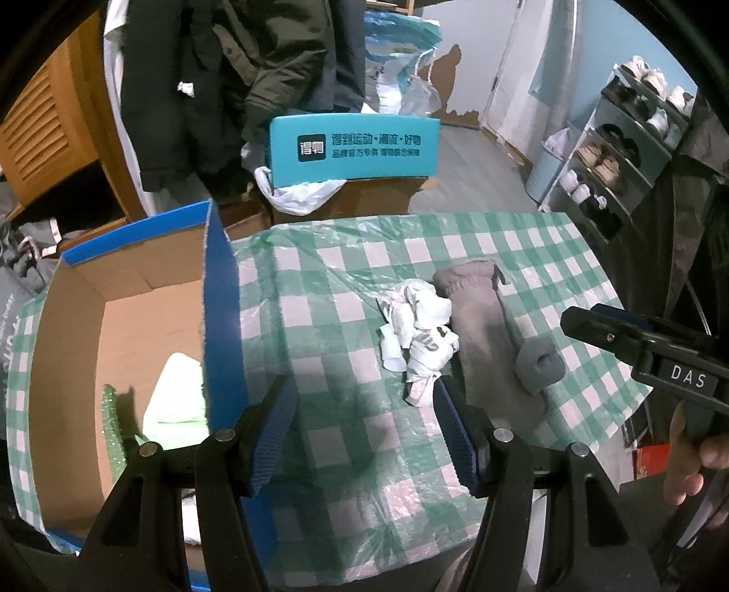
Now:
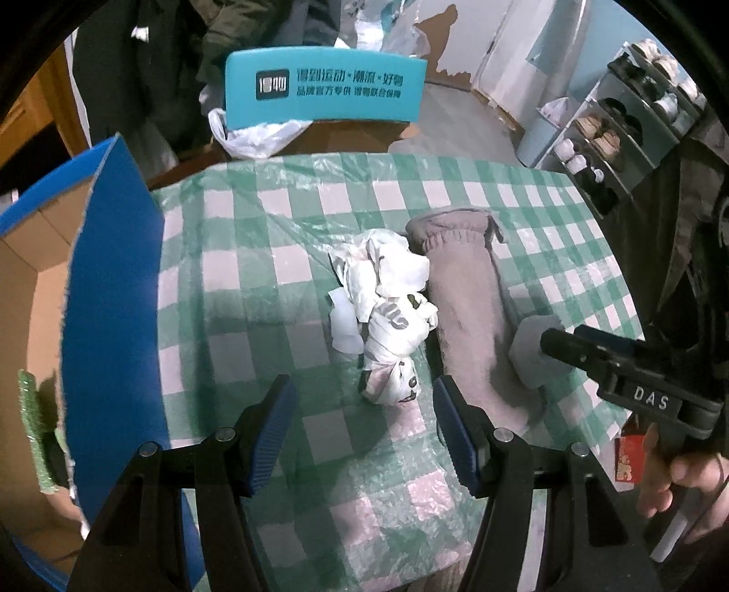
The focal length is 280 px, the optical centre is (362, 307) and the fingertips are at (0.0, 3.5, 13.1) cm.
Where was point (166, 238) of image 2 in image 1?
[242, 283]
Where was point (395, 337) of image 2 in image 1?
[429, 357]
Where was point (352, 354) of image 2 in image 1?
[398, 372]
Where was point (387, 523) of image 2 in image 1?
[427, 499]
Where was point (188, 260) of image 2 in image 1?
[267, 302]
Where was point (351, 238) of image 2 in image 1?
[393, 286]
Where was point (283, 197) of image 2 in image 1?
[337, 254]
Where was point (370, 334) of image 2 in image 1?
[411, 356]
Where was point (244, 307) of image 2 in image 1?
[317, 338]
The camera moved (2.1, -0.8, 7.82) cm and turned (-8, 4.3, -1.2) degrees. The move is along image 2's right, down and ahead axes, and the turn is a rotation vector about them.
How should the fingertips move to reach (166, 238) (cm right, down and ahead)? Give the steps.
Same point in image 1: (242, 283)
Lens distortion: too large to triangulate
Depth by eye ≈ 20.4 cm
Right of the camera ≈ -18.0 cm
Down from the camera ≈ -6.3 cm
From the fingertips = (right, down, depth) - fingertips = (-18.0, -6.3, 20.4) - (0.0, 3.5, 13.1) = (-18.0, -9.8, 7.3) cm
Between the fingers? no
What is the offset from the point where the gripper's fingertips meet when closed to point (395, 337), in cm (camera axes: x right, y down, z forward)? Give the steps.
Same point in image 1: (429, 357)
Lens distortion: too large to triangulate
Depth by eye ≈ 18.1 cm
Right of the camera = (x - centre x) * depth / focal length = (395 - 362) * 18.1 / 280 = 2.1 cm
Down from the camera = (y - centre y) * depth / focal length = (337 - 307) * 18.1 / 280 = 1.9 cm
From the fingertips = (right, down, depth) - fingertips = (2.1, 1.9, 18.1) - (0.0, 3.5, 13.1) = (2.1, -1.6, 5.0) cm
Between the fingers? no
